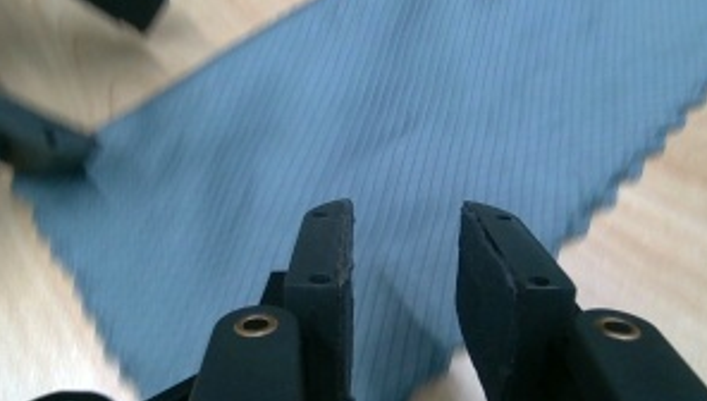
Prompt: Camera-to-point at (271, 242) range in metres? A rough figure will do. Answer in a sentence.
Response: The point at (271, 242) sits about 0.14 m away.

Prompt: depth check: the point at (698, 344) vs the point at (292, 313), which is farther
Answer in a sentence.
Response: That would be the point at (698, 344).

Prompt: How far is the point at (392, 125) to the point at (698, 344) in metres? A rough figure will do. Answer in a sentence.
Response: I'd say 0.10 m.

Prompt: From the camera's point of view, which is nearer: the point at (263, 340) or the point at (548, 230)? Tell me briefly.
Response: Going with the point at (263, 340).

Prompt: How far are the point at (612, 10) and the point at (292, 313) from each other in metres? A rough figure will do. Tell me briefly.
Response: Best guess: 0.18 m.

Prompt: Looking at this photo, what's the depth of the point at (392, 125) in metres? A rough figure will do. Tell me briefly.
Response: 0.16 m or so.

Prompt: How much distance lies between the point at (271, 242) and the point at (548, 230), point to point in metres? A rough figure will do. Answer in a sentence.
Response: I'd say 0.07 m.

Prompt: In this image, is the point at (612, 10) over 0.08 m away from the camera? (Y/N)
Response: Y

